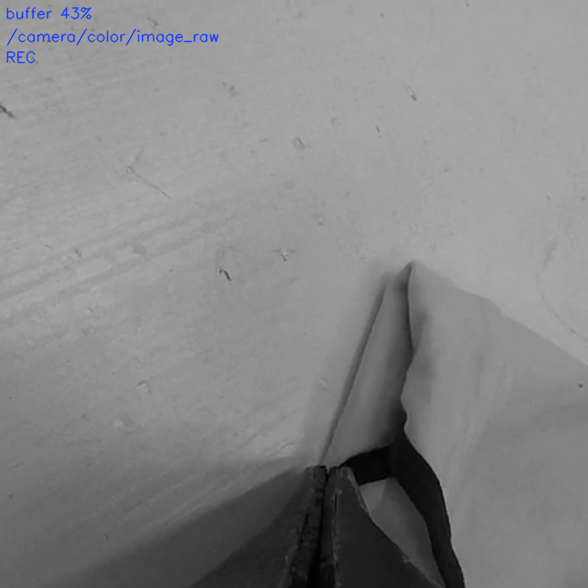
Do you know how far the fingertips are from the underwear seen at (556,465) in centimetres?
Approximately 8.1 cm
